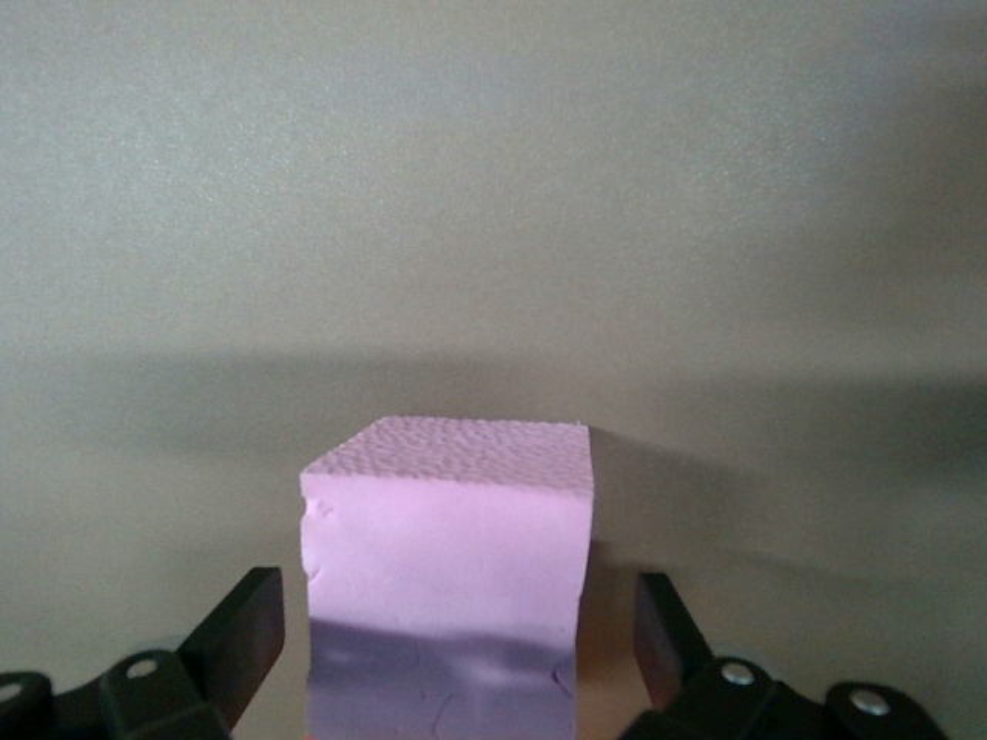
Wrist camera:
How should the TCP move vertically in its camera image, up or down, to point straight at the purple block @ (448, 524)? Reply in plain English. Nudge it up.
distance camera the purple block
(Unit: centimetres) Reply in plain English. Depth: 11.8 centimeters.
